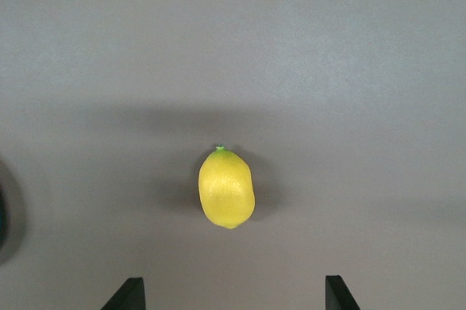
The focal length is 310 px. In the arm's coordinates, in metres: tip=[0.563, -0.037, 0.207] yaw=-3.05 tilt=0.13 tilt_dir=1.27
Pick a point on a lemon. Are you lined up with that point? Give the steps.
Lemon: at (225, 182)
Where the gripper would land: (252, 183)
Offset right in the image ≈ -0.027 m
Offset up in the image ≈ 0.008 m
Image right, in the arm's axes = (cos(yaw), sin(yaw)) = (cos(-3.05), sin(-3.05)) = (-0.996, -0.091)
Image up, in the arm's axes = (-sin(yaw), cos(yaw)) = (0.091, -0.996)
Move = offset right * image right + offset up * image up = -0.027 * (-0.996, -0.091) + 0.008 * (0.091, -0.996) = (0.028, -0.006) m
Goal = tip + move = (0.563, -0.037) + (0.028, -0.006) = (0.591, -0.043) m
Distance to move = sqrt(0.028^2 + (-0.006)^2) = 0.029 m
Lined up (within 0.02 m)? 0.029 >= 0.02, so no
